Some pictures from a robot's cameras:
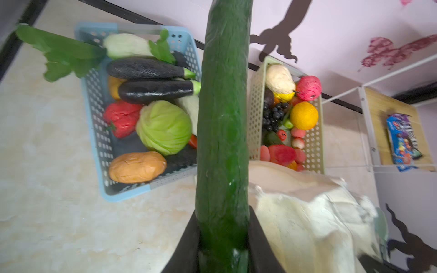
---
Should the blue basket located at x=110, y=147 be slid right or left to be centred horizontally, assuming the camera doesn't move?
right

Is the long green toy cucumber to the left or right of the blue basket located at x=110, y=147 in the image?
right

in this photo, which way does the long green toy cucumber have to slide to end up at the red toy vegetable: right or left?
left

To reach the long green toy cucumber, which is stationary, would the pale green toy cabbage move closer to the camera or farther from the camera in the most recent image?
closer

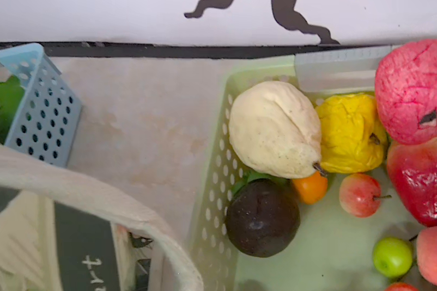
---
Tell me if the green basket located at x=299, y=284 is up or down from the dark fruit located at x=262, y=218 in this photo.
down

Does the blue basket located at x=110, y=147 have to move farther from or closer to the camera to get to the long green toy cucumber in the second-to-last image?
closer

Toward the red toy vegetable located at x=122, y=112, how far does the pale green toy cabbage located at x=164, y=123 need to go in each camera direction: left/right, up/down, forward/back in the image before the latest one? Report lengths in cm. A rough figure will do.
left 9, up 2, forward 2

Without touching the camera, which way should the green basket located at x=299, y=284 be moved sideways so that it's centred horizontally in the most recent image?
left

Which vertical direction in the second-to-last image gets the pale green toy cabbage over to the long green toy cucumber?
down

